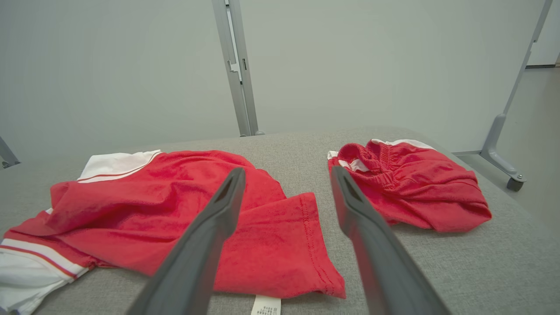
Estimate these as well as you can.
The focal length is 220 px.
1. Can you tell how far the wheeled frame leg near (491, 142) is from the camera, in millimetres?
847 mm.
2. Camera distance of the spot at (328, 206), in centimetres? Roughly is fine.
Approximately 28 cm.
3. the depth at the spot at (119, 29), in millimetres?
654 mm, roughly.
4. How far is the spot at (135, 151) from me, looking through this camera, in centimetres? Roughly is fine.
Approximately 48 cm.
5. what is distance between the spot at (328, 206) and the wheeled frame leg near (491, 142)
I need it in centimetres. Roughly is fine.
Roughly 99 cm.
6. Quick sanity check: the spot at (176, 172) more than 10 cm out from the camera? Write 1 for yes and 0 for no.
1
